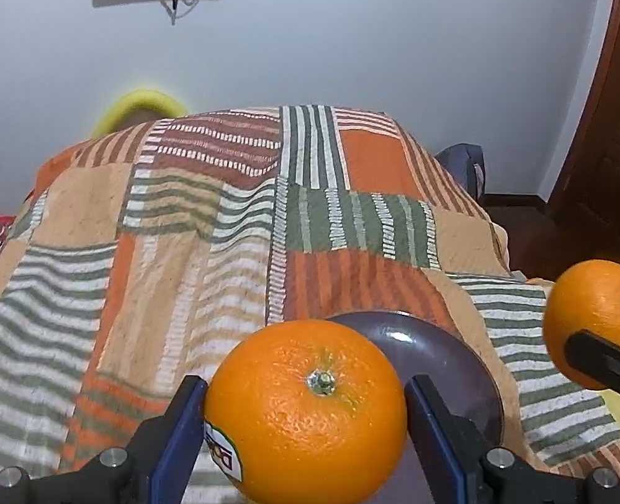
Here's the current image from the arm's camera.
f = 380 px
Work out how far the surface at (256, 364) is from the camera's viewpoint. In centimetres, please. Round it. Around 10 cm
does the camera sit more than 300 cm from the surface at (198, 67)
(Y/N) N
Is it the surface at (200, 311) or the surface at (321, 254) that's farther from the camera? The surface at (321, 254)
How far from the surface at (411, 275) is the surface at (223, 112)? In centimetres, please. Round it. Around 39 cm
Give me the range from the camera to the surface at (411, 275). In centimetres, please. Round it. Around 43 cm
Of the two, the surface at (308, 187) and the surface at (223, 112), which is closest to the camera? The surface at (308, 187)
How much distance lies between the surface at (308, 187) and the surface at (200, 311), point to point? In centimetres, please. Round it. Around 24 cm
